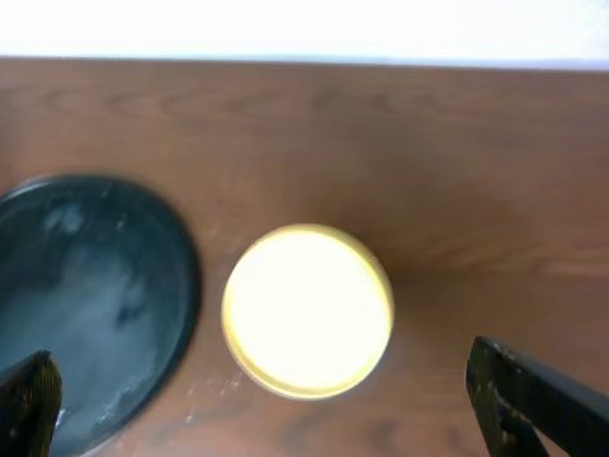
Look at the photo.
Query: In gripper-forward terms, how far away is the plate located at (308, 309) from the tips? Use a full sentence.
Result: Moving straight along its axis, the tool tip reaches the level of the plate located at (308, 309) after 12.8 in.
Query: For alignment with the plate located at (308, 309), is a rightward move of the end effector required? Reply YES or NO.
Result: YES
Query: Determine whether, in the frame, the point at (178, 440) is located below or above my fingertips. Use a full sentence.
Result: The point at (178, 440) appears below the fingertips in the frame.
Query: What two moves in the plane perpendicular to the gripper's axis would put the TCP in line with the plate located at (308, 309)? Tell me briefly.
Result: It's 2.5 in to the right and 8.4 in down.
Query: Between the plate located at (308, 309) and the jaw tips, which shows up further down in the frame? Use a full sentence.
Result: In the frame, the jaw tips appear further down.
